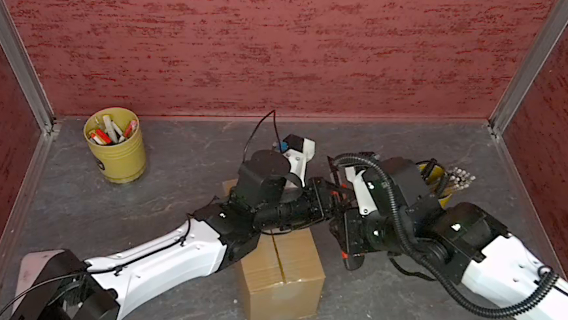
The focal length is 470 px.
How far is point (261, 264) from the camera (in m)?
0.800
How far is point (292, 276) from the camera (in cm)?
78.0
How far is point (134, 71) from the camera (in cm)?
114.2
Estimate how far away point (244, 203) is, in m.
0.651
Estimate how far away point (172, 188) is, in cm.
110.5
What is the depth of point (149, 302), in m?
0.544
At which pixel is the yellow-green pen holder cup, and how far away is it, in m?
(121, 158), 1.002 m
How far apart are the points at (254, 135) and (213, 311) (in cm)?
43.1
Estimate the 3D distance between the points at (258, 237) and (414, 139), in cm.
69.6
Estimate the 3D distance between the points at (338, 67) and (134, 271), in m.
0.782
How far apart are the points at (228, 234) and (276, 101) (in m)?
0.656
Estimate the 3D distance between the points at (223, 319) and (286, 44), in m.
0.610
